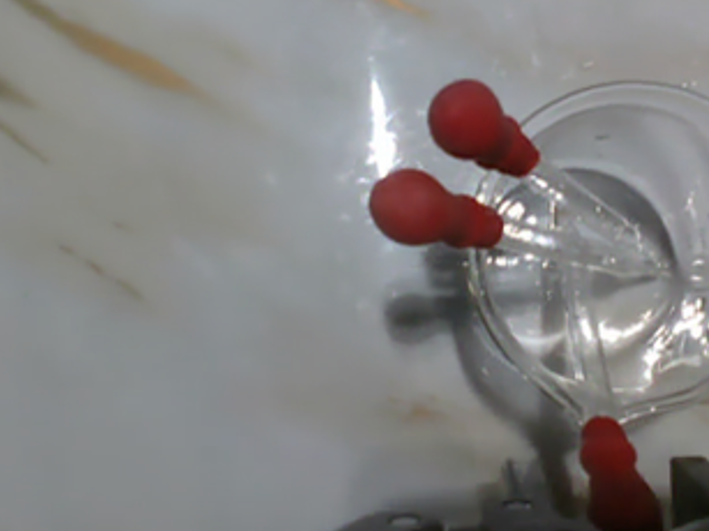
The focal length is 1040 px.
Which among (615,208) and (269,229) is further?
(269,229)

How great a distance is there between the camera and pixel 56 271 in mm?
312

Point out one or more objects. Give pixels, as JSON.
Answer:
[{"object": "held dropper", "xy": [610, 476]}]

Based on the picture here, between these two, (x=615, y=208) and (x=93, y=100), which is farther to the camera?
(x=93, y=100)

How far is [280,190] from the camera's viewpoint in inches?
12.26

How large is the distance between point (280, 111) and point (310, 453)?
0.101 m

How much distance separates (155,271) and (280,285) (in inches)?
1.44

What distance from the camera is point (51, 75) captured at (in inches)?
12.41

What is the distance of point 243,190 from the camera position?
31.2 centimetres

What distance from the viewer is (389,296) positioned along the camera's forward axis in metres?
0.309

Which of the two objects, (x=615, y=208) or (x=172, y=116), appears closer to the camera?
(x=615, y=208)

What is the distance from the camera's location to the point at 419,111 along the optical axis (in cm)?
31.1

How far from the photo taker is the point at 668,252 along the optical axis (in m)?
0.292

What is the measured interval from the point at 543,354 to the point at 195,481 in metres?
0.108

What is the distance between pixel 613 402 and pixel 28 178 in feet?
0.594

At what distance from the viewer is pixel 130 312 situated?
0.311 metres

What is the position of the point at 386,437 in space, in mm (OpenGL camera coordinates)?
(10, -50, -307)

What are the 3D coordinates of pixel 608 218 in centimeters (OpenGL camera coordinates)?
(7.1, 1.3, -28.8)
